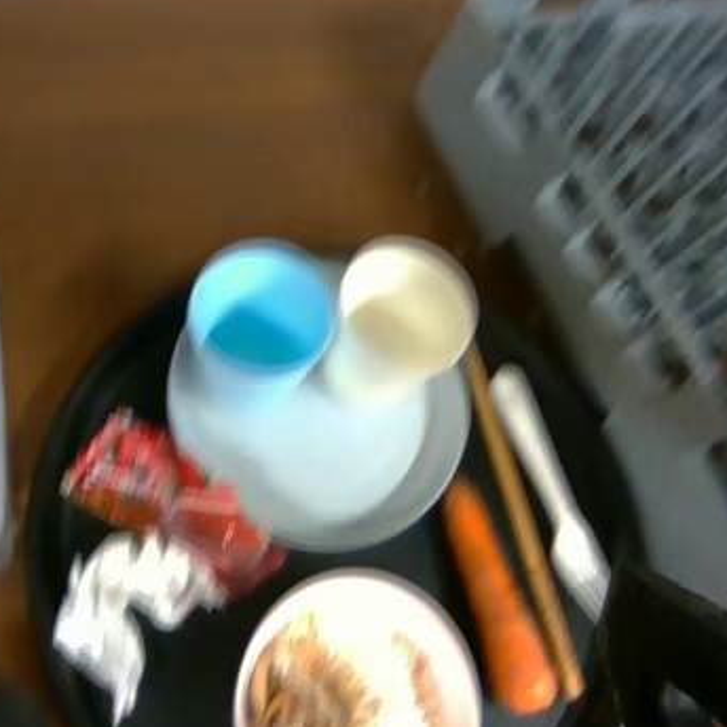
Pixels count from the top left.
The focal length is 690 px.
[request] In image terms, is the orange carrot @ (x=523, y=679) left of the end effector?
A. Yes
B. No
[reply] B.
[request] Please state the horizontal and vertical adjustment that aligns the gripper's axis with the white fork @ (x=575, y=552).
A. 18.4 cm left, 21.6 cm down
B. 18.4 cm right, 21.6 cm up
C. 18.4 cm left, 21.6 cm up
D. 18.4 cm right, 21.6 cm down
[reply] D.
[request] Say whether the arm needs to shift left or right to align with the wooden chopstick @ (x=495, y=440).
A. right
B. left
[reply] A.
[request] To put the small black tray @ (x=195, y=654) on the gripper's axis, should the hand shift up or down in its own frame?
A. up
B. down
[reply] B.
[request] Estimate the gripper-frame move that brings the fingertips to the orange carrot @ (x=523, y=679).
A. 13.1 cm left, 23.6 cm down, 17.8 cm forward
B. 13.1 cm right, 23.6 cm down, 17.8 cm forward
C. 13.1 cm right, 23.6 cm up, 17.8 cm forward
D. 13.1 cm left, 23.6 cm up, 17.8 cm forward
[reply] B.
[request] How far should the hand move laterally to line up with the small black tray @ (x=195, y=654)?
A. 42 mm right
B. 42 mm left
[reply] B.
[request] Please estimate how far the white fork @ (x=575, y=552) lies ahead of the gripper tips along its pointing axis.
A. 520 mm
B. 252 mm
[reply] B.
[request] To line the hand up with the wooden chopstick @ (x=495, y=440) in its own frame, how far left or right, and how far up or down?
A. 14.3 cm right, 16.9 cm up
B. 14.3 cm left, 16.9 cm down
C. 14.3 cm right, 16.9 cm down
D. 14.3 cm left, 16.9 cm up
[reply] C.
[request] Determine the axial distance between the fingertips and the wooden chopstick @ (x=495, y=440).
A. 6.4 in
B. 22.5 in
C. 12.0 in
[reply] C.
